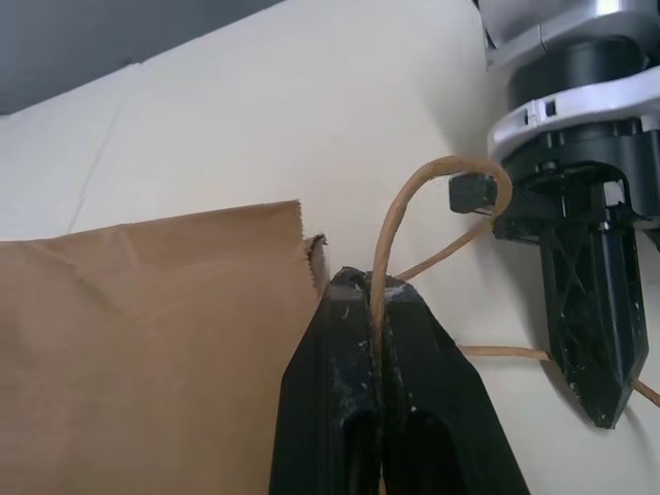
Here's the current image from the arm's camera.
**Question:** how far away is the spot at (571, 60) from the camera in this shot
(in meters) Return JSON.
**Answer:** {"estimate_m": 0.141}

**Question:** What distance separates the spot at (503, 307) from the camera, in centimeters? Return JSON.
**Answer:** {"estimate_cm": 18.1}

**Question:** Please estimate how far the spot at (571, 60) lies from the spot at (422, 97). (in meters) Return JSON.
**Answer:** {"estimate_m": 0.159}

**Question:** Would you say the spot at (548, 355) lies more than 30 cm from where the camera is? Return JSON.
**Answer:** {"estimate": false}

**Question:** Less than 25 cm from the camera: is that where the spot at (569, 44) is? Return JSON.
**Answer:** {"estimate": true}

